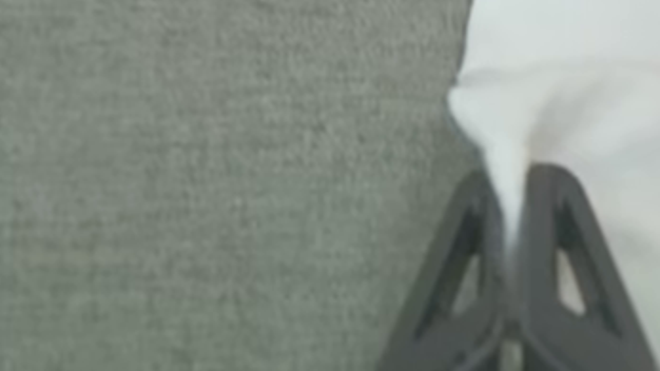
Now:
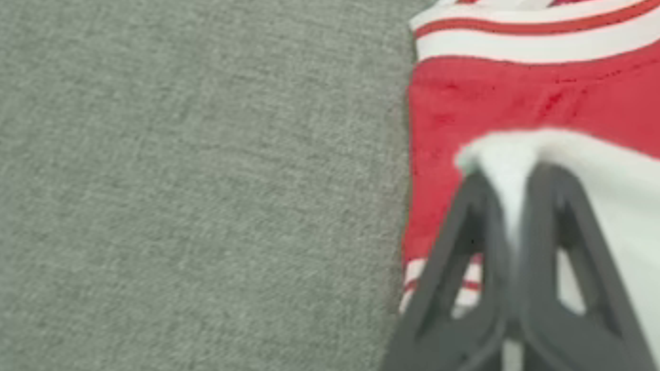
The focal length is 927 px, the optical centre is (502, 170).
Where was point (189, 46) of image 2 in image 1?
out of view
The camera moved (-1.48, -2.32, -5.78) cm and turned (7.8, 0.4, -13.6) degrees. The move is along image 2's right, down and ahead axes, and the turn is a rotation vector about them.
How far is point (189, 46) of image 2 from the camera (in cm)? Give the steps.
Match in image 1: out of view, so can't triangulate
Depth ≈ 21.9 cm
